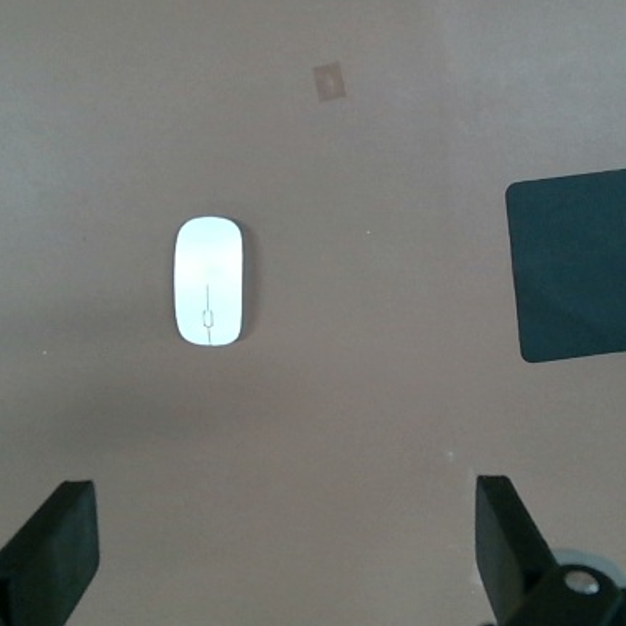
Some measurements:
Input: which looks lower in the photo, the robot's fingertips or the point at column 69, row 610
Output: In the photo, the point at column 69, row 610 appears lower than the robot's fingertips.
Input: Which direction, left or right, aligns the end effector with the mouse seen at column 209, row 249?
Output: The answer is left.
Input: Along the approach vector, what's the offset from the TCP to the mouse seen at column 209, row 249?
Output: About 39.3 cm along the axis.
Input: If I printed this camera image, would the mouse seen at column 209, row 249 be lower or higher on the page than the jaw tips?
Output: In the camera image, the mouse seen at column 209, row 249 appears higher than the jaw tips.
